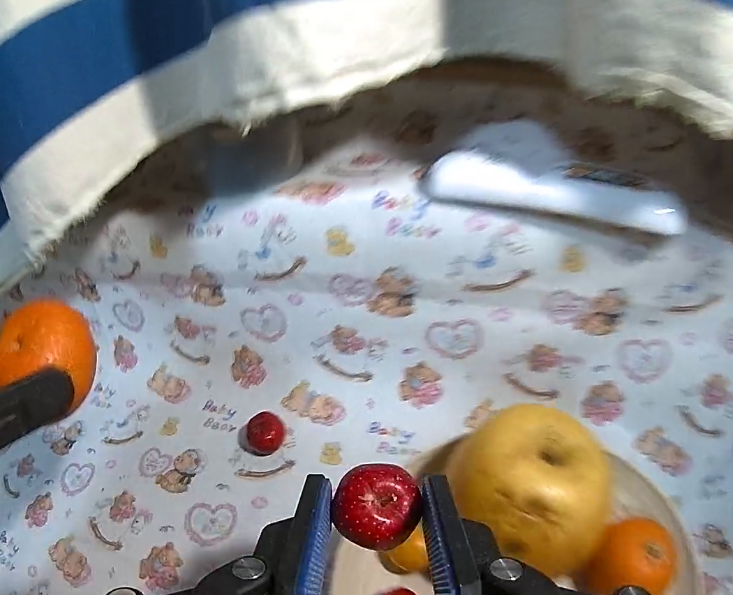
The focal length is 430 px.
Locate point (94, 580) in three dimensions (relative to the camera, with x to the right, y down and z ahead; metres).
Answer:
(-0.176, 0.167, 0.184)

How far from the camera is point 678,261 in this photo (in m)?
0.198

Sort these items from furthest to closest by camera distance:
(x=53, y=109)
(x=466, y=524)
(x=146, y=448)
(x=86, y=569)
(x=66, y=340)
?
(x=146, y=448)
(x=86, y=569)
(x=53, y=109)
(x=66, y=340)
(x=466, y=524)

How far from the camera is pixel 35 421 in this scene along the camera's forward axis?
10.7 centimetres

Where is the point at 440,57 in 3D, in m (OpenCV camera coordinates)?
(0.037, -0.131, 0.202)

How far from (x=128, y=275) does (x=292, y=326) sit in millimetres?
138

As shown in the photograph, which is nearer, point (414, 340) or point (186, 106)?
point (186, 106)

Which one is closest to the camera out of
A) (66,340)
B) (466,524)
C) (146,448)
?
(466,524)

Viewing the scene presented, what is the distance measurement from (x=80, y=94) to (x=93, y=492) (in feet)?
0.853

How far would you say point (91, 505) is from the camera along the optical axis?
0.232m

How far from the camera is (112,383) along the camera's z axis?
13.20 inches

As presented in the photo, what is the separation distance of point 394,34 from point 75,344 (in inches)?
7.22

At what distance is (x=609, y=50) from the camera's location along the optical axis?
12.9 centimetres

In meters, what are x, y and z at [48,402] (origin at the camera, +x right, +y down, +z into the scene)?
(-0.108, 0.030, 0.112)

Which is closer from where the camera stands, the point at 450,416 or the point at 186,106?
the point at 186,106

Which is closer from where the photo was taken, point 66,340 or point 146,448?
point 66,340

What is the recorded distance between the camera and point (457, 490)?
168 mm

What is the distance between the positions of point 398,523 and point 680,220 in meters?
0.198

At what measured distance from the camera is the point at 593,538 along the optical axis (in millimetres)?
143

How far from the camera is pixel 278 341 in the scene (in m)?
0.302

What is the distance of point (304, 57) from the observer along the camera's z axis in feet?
0.485

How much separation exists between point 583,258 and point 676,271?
2.41 inches

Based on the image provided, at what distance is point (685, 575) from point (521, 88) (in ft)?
1.123
